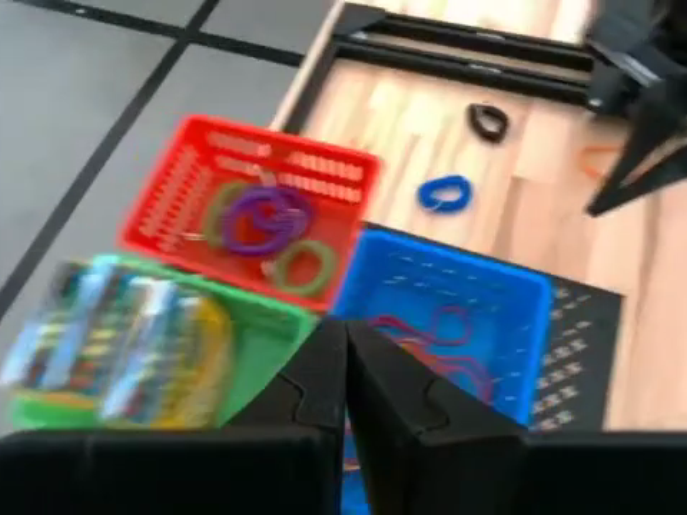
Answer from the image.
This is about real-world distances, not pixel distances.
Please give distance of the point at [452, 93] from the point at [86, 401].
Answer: ~52.5 centimeters
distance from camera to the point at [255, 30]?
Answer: ~183.9 centimeters
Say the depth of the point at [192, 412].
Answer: ~25.3 centimeters
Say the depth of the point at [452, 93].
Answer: ~58.1 centimeters
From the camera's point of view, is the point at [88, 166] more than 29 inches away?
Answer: yes
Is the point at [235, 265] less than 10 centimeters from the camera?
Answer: no
